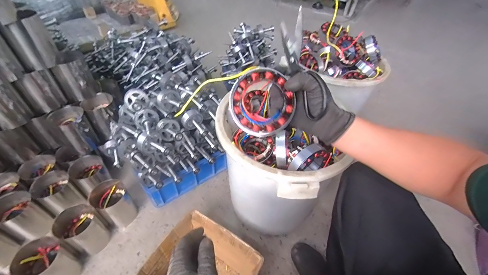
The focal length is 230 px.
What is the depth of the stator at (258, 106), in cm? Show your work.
Endpoints: (262, 67), (262, 137)
Physical size ≈ 12.7 cm
Apparent size = 137 - 67 = 70 px
Depth = focal length * physical size / apparent size = 230 * 12.7 / 70 = 41.7 cm
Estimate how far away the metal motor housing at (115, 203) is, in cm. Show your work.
Endpoints: (97, 184), (133, 220)
Physical size ≈ 19.5 cm
Apparent size = sqrt((133 - 97)^2 + (220 - 184)^2) = 51 px
Depth = focal length * physical size / apparent size = 230 * 19.5 / 51 = 87.9 cm
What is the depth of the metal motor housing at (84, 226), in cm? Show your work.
Endpoints: (57, 215), (108, 241)
Physical size ≈ 20.5 cm
Apparent size = sqrt((108 - 57)^2 + (241 - 215)^2) = 57 px
Depth = focal length * physical size / apparent size = 230 * 20.5 / 57 = 82.7 cm
